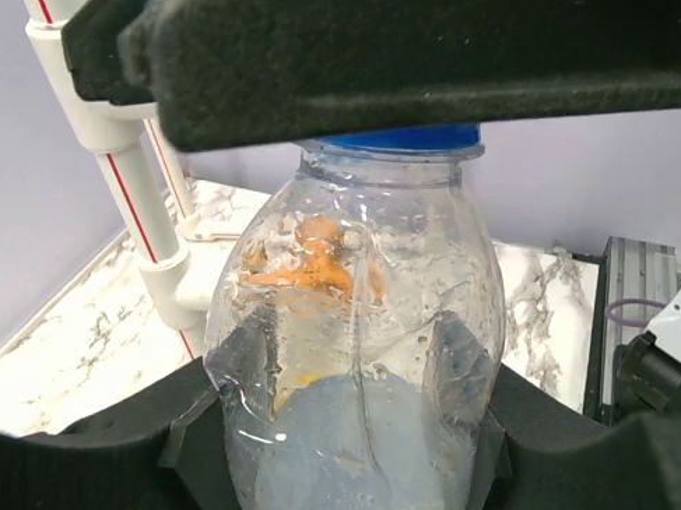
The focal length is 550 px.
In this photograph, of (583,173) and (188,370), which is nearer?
(188,370)

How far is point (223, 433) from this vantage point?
88mm

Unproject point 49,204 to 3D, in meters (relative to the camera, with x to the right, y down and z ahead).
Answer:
(-0.401, -0.070, 0.784)

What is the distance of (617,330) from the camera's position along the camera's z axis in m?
0.673

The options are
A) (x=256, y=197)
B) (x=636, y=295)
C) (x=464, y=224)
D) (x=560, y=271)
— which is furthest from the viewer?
(x=256, y=197)

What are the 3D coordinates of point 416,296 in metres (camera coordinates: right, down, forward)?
(0.011, 0.006, 0.080)

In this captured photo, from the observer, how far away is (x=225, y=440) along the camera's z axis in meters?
0.089

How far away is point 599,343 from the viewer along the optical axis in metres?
0.668

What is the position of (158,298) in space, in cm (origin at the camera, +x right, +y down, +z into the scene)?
(-12.0, 2.9, 37.4)

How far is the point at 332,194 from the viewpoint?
0.080 m

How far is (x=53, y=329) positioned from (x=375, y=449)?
789 millimetres

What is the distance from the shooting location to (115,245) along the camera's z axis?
881mm

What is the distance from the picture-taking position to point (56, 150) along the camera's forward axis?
0.775 m

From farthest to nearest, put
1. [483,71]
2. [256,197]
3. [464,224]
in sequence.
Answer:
[256,197], [464,224], [483,71]

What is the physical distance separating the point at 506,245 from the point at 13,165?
682mm

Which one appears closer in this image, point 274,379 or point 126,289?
point 274,379

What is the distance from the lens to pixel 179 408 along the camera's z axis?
82 millimetres

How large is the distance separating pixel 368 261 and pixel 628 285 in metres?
0.758

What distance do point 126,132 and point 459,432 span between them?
0.853ft

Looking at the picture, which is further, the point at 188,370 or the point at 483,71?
the point at 188,370

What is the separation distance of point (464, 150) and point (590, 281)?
0.751 meters

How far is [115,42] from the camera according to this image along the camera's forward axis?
0.094 metres

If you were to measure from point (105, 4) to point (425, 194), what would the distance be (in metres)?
0.062
